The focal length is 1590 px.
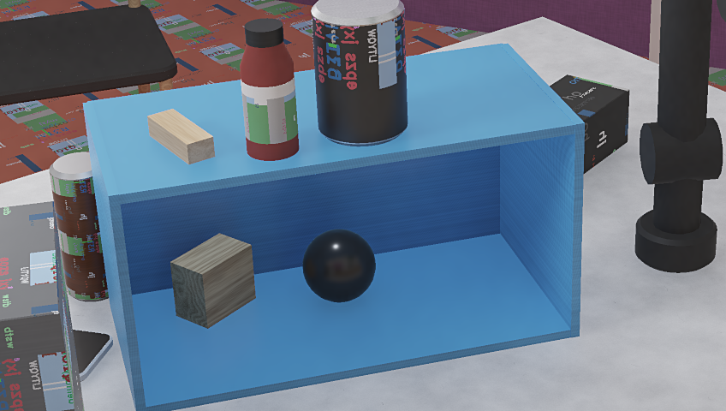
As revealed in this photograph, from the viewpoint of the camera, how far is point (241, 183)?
124.9 centimetres

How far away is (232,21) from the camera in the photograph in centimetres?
478.6

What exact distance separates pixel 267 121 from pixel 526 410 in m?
0.318

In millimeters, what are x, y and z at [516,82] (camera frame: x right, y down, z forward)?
(134, -107, 1387)

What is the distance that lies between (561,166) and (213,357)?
34.2 centimetres

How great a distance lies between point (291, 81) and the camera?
1.250 m

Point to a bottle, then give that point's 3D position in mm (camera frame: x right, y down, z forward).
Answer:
[268, 92], at (-74, -88, 1241)

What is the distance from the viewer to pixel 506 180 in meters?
1.510

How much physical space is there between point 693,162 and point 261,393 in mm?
446

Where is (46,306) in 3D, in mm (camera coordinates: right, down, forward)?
(-213, 68, 1069)

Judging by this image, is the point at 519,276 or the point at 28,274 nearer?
the point at 28,274

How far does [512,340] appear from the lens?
1384mm

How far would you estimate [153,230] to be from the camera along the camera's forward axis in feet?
4.783

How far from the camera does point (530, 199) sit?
4.753 ft

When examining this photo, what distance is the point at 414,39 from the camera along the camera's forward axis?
4594 millimetres

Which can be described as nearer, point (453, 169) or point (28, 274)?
point (28, 274)

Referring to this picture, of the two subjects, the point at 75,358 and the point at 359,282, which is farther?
the point at 359,282

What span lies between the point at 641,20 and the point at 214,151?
3.246 metres
